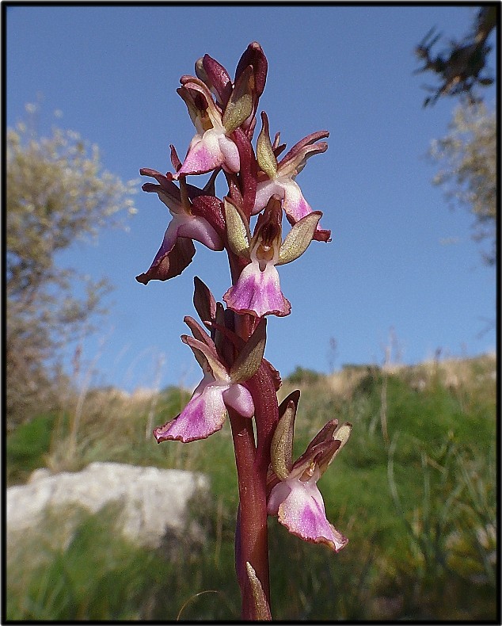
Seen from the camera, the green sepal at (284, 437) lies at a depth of 116 millimeters.
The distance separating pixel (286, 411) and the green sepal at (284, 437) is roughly 4 millimeters.
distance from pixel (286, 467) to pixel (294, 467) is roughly 2 millimeters
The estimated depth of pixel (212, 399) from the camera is 119 millimeters.
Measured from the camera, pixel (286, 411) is 116 millimeters away.
